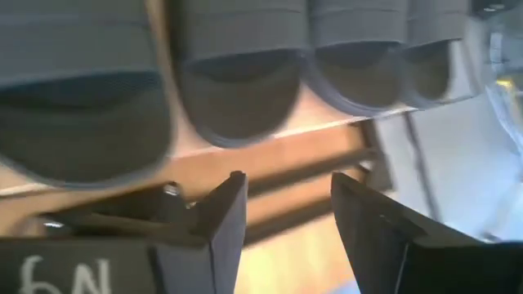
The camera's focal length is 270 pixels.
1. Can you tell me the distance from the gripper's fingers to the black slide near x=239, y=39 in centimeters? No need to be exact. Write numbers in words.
Nine centimetres
